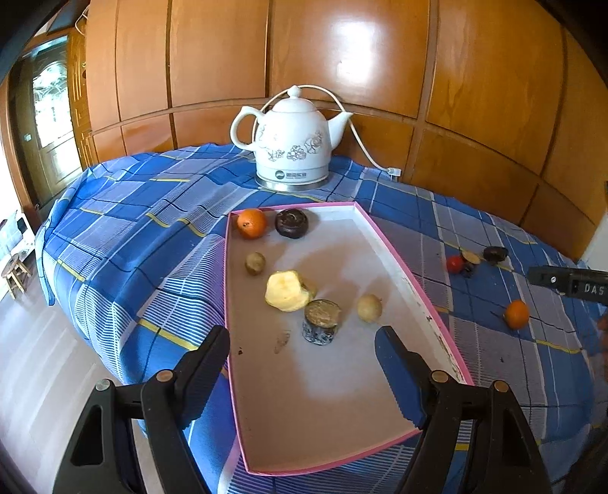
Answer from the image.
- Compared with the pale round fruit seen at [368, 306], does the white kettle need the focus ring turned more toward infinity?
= yes
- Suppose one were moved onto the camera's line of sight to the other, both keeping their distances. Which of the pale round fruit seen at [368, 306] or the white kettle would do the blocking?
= the pale round fruit
